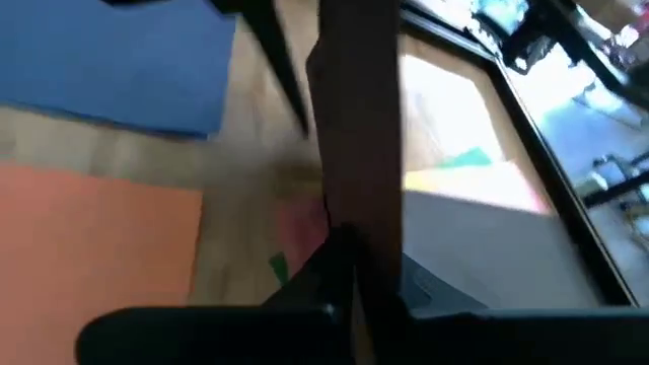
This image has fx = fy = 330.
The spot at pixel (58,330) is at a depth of 14.4 centimeters.
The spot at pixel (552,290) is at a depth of 30.3 centimeters.
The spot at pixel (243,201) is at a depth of 21.7 centimeters.
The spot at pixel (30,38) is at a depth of 21.0 centimeters.
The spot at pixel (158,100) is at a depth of 22.8 centimeters.
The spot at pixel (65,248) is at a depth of 16.0 centimeters.
